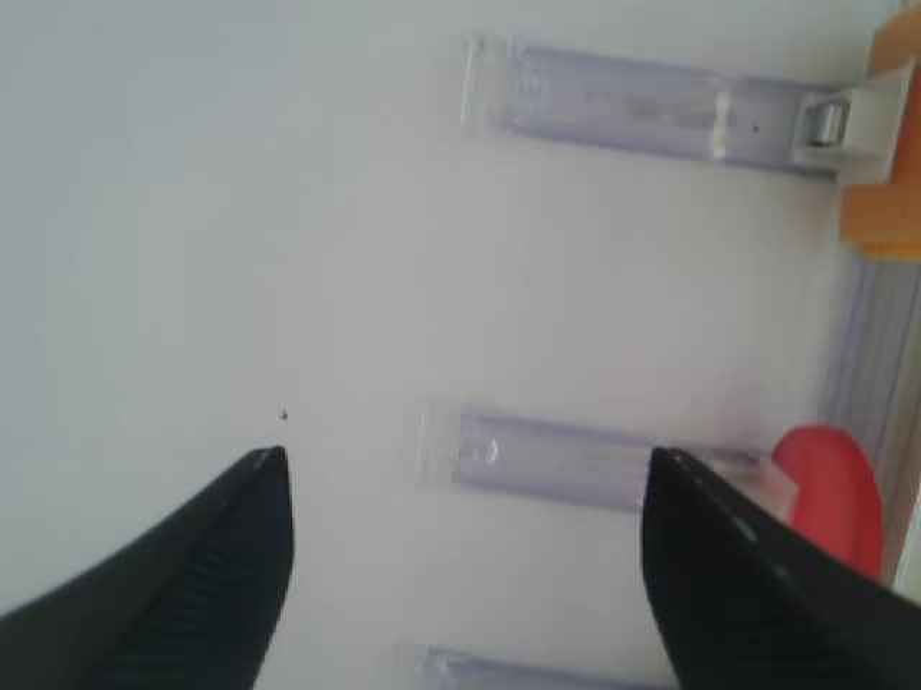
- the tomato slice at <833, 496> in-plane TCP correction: 13cm to the right, 7cm down.
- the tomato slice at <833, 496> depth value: 24cm.
